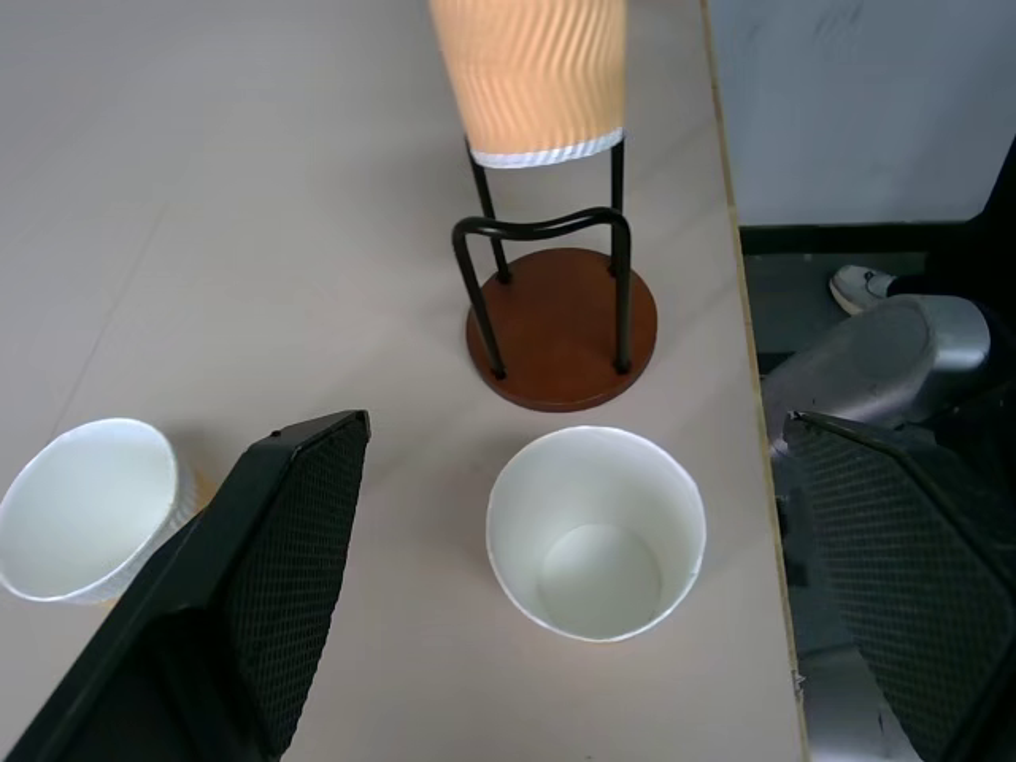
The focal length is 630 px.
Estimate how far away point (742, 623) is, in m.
0.270
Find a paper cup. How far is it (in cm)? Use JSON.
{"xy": [594, 515], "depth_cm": 28.2}
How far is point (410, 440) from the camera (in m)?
0.333
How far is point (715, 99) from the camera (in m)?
0.425
